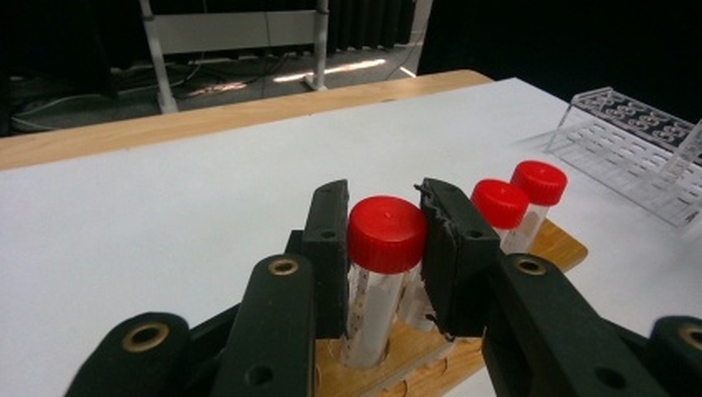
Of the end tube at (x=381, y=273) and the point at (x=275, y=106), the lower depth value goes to the end tube at (x=381, y=273).
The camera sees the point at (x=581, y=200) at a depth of 37 cm.
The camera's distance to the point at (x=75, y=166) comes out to 32 cm.
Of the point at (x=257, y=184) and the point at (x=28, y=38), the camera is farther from the point at (x=28, y=38).
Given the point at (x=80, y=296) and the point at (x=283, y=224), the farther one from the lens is the point at (x=283, y=224).
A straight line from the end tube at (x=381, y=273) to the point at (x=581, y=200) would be 36 cm long.
